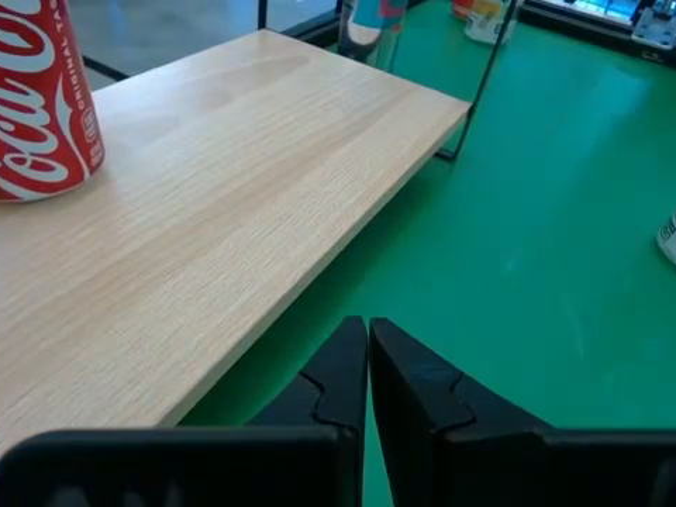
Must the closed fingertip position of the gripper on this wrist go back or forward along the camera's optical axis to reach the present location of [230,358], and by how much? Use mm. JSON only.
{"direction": "forward", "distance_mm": 57}

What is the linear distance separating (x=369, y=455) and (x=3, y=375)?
0.458 ft

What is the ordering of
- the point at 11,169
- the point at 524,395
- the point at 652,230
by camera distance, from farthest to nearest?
the point at 652,230
the point at 524,395
the point at 11,169

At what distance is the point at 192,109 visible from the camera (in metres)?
0.288

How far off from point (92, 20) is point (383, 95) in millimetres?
2720

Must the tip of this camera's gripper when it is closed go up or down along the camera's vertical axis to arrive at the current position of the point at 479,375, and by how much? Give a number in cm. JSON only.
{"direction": "down", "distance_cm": 4.2}

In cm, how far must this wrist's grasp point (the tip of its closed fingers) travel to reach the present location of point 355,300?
14.7

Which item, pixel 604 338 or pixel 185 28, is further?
pixel 185 28

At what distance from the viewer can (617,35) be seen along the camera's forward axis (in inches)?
24.60

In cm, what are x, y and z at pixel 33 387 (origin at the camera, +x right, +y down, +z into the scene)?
(-9.8, 4.3, 14.2)

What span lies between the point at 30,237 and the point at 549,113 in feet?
1.538

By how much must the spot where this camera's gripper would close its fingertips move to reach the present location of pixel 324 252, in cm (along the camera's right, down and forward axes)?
(-1.3, -2.1, 10.0)

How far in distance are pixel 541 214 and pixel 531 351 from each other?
0.134m

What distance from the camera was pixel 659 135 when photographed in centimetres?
46.6

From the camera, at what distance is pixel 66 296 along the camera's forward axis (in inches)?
6.68

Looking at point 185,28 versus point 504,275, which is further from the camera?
point 185,28

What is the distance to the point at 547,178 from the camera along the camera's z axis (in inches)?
15.09

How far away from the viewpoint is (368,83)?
0.352 metres

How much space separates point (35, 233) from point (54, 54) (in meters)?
0.074

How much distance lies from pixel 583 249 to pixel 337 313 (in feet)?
0.624

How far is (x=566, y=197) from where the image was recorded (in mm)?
366

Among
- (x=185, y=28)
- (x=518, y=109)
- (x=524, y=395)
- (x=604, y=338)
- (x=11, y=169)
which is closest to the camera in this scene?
(x=11, y=169)

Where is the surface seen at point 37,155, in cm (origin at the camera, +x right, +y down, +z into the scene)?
(-12.6, -4.1, 18.5)

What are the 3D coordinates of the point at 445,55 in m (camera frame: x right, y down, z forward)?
(0.125, -0.231, 0.537)

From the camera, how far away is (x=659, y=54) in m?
0.610

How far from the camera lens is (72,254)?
185mm

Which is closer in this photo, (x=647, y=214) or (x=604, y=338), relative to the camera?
(x=604, y=338)
